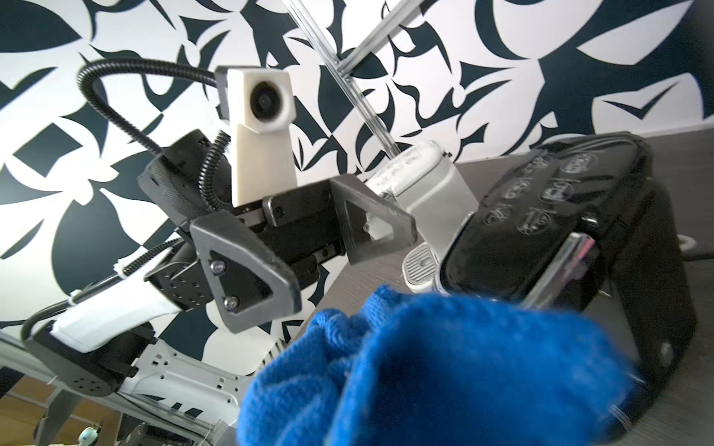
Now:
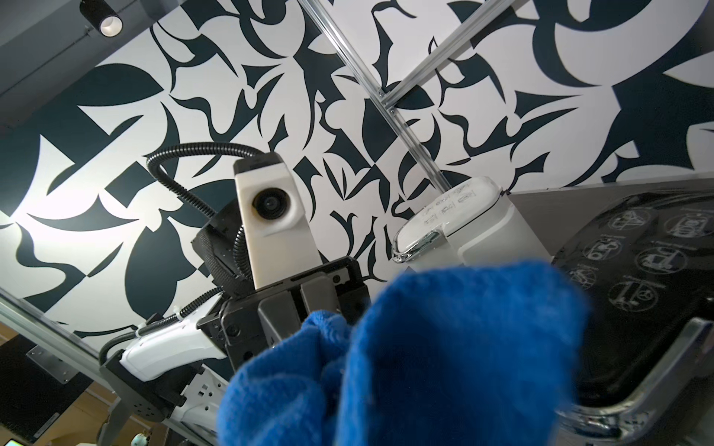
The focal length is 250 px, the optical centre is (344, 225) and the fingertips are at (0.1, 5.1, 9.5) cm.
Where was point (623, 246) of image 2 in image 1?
[531, 186]
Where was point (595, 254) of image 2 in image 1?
[510, 194]
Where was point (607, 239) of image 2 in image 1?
[520, 181]
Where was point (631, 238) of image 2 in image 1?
[538, 180]
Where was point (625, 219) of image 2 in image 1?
[534, 164]
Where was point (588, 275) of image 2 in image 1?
[504, 211]
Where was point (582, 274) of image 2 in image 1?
[500, 211]
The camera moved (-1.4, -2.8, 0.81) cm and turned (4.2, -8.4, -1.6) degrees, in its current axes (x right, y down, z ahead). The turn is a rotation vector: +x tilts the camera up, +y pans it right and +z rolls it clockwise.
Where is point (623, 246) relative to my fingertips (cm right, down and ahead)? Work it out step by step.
In image 1: (531, 186)
Lens distortion: small, but non-square pixels can throw off triangulation
Depth ≈ 19.0 cm
Right of the camera = (x − centre x) × depth / focal length = (623 − 344) × 19.0 / 250 = 21.2 cm
Down from the camera = (y − centre y) × depth / focal length = (246 − 225) × 19.0 / 250 = 1.6 cm
Offset = (right, down, depth) − fingertips = (21.2, 1.6, 19.0) − (0.1, 5.1, 9.5) = (21.1, -3.5, 9.5) cm
If I closed now, would that point be between the fingertips? no
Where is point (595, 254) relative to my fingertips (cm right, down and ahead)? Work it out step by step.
In image 1: (510, 194)
Lens distortion: small, but non-square pixels can throw off triangulation
Depth ≈ 20.0 cm
Right of the camera ≈ 20.2 cm
Down from the camera ≈ 2.2 cm
Offset = (right, down, depth) − fingertips = (20.2, 2.2, 20.0) − (0.1, 5.1, 9.5) = (20.1, -2.9, 10.5) cm
If I closed now, would that point be between the fingertips? no
